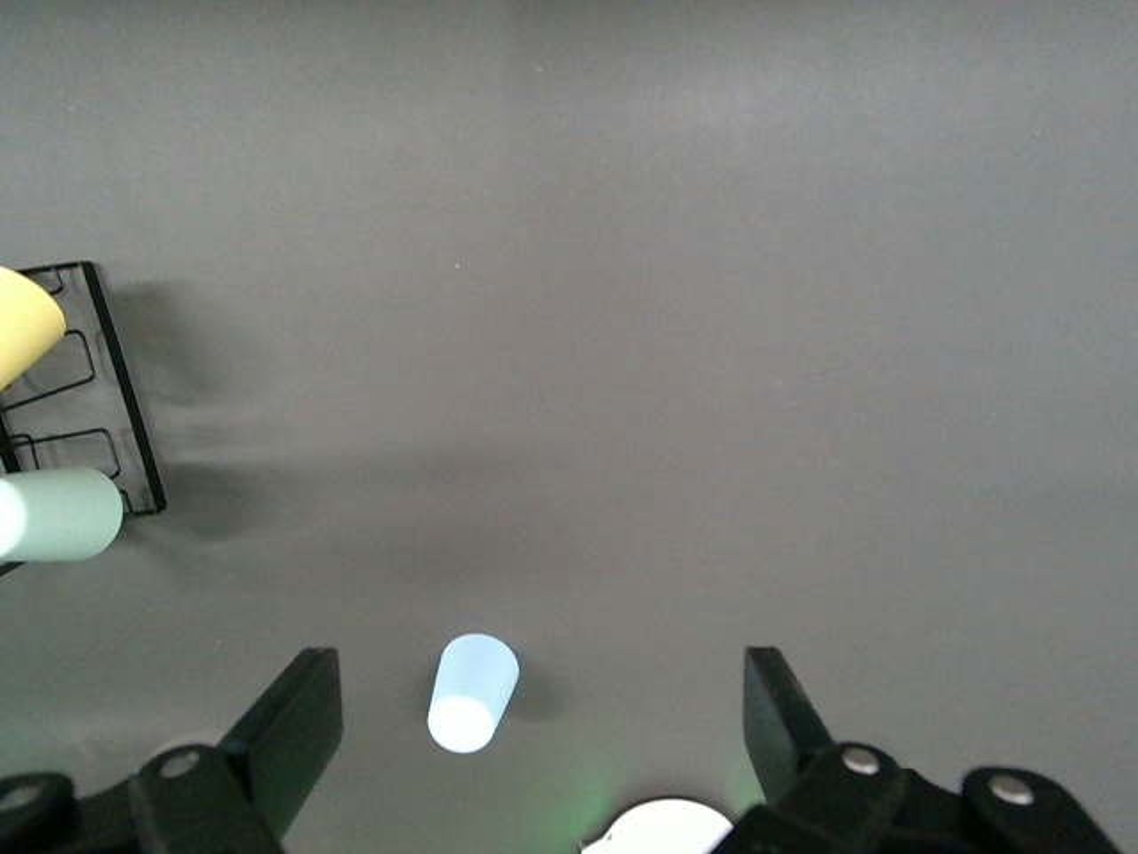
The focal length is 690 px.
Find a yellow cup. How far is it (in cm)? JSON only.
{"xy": [22, 321], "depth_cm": 48.2}
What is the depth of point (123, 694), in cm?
69.8
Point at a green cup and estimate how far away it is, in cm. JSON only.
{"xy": [63, 515], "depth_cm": 50.4}
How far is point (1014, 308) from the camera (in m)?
0.547
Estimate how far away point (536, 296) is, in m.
0.564
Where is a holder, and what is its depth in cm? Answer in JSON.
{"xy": [80, 410], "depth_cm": 61.3}
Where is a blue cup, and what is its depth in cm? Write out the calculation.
Location: (473, 692)
Edges: (451, 751), (490, 635)
Apparent span = sqrt((490 - 451)**2 + (751 - 635)**2) = 122 px
Real span ~ 10.9 cm
Depth = focal length * real span / apparent span = 690 * 10.9 / 122 = 61.6 cm
